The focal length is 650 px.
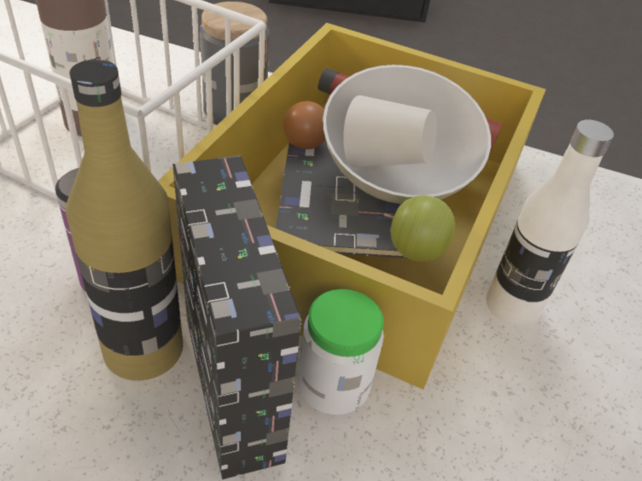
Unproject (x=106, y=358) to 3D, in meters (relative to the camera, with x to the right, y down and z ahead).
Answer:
(-0.197, 0.108, 0.593)

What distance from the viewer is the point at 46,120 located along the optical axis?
86.4cm

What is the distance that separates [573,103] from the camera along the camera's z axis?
2.234 m

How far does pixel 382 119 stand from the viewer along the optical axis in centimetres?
66.0

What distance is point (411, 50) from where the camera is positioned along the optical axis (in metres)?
0.840

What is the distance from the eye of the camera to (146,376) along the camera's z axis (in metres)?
0.597

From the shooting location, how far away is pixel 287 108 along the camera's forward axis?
0.821 m

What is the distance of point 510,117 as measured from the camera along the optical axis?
0.831 metres

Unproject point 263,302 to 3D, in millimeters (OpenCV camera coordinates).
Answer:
(-37, 40, 418)

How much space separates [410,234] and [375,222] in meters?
0.089

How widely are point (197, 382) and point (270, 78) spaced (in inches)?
14.36

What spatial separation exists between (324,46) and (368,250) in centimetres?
35.3

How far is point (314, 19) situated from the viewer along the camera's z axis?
2.506 meters

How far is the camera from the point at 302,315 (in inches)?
24.74

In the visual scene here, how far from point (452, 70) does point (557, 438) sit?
0.463m

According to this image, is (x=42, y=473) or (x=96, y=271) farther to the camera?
(x=42, y=473)

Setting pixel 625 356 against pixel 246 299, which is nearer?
pixel 246 299

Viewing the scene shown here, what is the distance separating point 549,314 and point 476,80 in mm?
310

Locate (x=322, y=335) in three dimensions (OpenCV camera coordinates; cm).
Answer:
(0.1, 7.7, 52.4)

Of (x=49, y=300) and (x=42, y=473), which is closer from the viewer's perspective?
(x=42, y=473)

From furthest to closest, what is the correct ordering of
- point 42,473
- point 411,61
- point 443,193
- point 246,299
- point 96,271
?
point 411,61, point 443,193, point 42,473, point 96,271, point 246,299

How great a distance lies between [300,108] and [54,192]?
303 mm

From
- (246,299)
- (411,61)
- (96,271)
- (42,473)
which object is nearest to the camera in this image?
(246,299)
